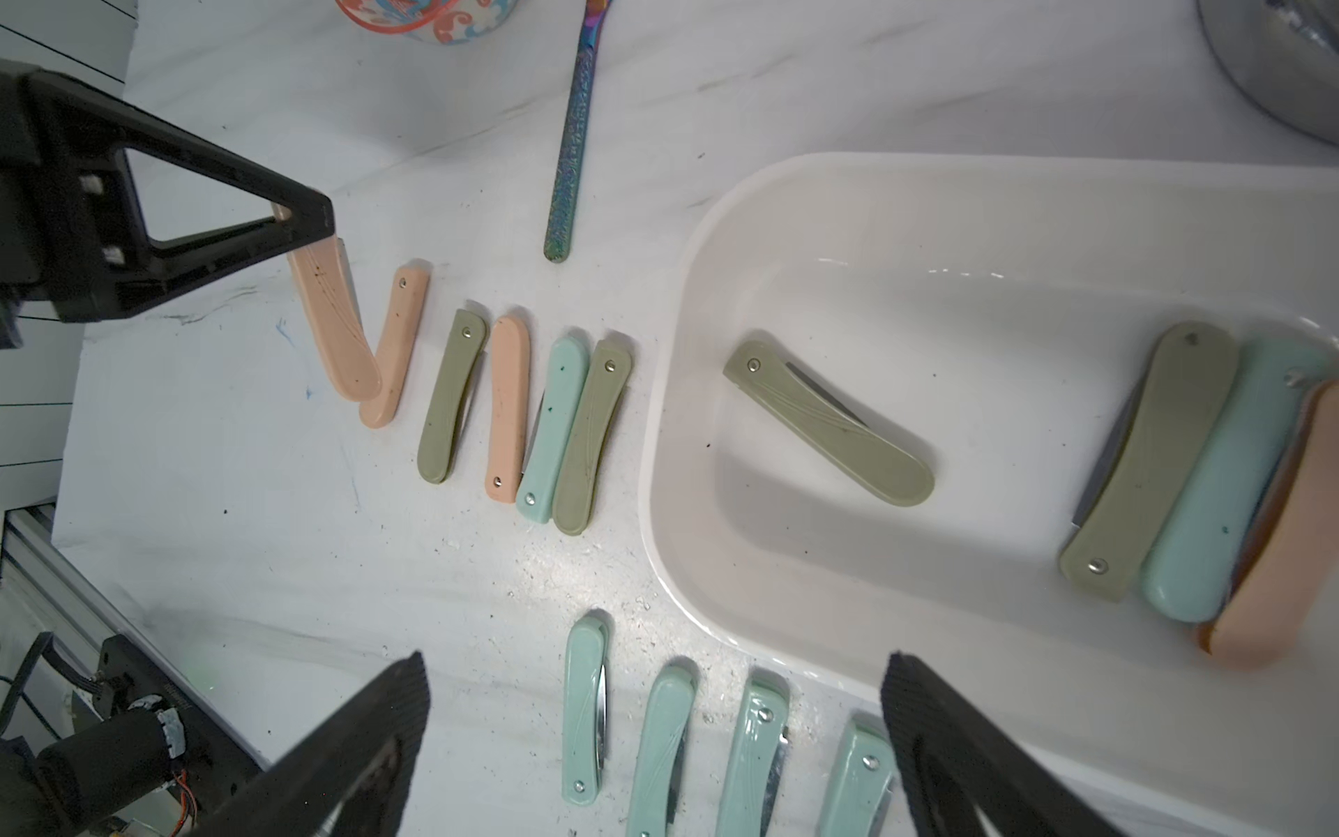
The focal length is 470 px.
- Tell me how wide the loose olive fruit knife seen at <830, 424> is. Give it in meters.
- 0.022 m.
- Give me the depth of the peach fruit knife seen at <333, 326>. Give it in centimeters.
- 22.5 cm.
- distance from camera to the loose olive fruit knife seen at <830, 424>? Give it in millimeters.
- 217 mm.
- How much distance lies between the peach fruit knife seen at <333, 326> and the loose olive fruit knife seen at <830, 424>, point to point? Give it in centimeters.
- 24.0 cm.
